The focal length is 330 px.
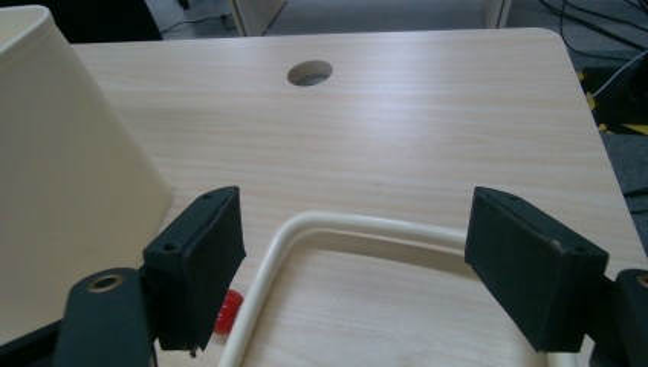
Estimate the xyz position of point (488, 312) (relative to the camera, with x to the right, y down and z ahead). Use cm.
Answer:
(9.1, 7.1, 18.3)

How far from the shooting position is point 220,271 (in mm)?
81

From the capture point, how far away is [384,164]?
0.26m

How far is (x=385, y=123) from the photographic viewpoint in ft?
0.96

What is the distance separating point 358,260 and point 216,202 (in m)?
0.14

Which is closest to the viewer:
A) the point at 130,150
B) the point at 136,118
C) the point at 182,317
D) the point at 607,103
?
the point at 182,317

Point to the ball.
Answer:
[225, 312]

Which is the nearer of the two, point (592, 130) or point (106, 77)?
point (592, 130)

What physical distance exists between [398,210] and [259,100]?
193mm

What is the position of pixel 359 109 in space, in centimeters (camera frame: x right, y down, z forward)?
(3.4, -6.9, 30.9)

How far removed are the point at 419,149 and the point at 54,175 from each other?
0.778ft

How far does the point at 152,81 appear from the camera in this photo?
0.40 m

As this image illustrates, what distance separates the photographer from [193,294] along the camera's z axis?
0.221 feet

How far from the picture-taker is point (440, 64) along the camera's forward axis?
1.097ft

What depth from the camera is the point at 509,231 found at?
79 millimetres

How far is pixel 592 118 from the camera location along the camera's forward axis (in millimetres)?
260

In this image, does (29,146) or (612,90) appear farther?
(612,90)

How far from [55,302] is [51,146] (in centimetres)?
8.6
